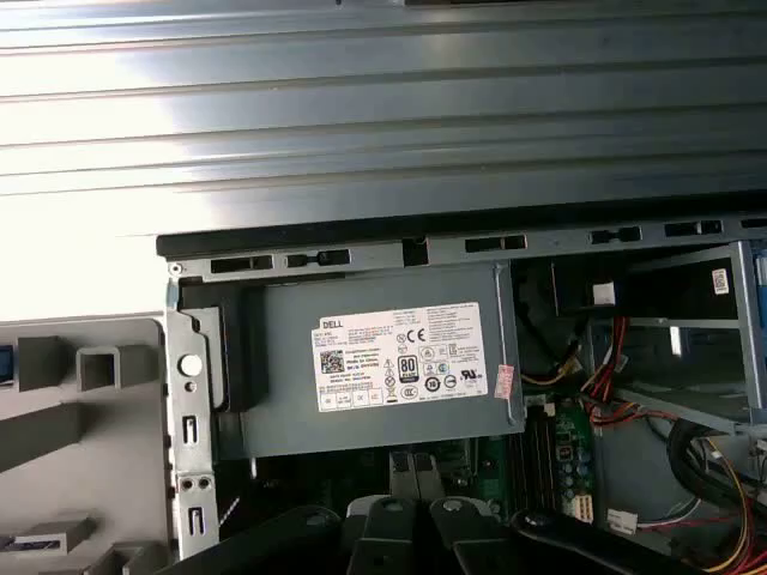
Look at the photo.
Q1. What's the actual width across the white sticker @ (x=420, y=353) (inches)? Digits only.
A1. 1.6

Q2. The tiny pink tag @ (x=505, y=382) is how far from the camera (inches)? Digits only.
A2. 8.5

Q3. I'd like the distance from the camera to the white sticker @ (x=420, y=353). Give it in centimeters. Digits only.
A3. 21.6

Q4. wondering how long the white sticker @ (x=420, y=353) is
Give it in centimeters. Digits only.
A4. 7.6

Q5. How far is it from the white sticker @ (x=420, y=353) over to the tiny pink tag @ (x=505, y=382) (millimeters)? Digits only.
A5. 41

